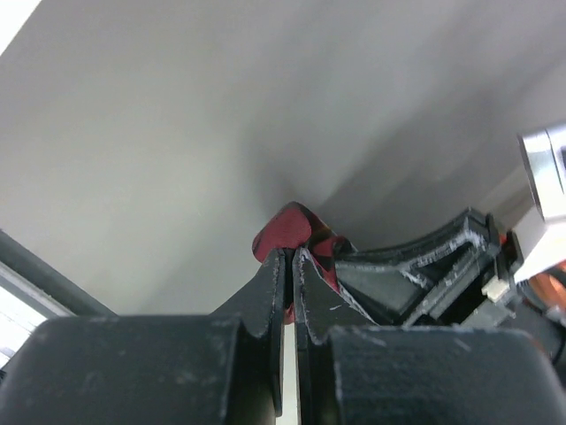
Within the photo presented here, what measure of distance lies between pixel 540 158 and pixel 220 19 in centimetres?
18.3

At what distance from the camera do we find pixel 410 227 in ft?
0.814

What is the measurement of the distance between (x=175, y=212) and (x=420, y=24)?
19.7cm

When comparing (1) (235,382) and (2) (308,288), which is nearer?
(1) (235,382)

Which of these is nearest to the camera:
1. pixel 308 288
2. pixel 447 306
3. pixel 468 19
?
pixel 308 288

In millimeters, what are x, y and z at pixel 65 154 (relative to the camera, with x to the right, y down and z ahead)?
(-145, -38, 224)

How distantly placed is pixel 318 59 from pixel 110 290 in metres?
0.218

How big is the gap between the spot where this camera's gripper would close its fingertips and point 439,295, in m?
0.081

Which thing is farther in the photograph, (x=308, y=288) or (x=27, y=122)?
(x=27, y=122)

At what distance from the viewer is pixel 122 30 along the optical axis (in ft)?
0.667

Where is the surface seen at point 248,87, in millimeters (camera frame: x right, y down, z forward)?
(-25, -79, 216)

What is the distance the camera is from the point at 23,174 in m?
0.226

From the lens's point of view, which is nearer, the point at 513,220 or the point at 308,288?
the point at 308,288

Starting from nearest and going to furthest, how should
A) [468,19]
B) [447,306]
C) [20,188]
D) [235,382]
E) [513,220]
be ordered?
[235,382] → [447,306] → [468,19] → [20,188] → [513,220]

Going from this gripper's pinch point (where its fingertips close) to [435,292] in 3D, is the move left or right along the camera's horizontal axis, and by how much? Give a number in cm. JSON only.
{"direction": "right", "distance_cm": 7.3}

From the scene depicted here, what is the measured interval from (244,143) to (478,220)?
0.473 ft

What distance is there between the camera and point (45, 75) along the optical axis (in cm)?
20.9

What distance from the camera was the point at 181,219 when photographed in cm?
24.0

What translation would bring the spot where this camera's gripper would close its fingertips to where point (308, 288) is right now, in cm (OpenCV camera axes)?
(0.5, 0.2, -5.1)

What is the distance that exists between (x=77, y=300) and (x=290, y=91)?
219 mm

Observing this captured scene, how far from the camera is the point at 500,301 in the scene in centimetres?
15.0

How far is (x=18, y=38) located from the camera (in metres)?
0.203

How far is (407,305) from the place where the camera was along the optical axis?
187 mm

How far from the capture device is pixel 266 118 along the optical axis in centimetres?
22.2

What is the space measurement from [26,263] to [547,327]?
0.327 metres

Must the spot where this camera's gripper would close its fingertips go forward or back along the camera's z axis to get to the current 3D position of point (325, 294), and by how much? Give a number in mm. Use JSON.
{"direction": "back", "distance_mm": 56}

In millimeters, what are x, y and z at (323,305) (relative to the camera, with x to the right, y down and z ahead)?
(9, 23, 85)
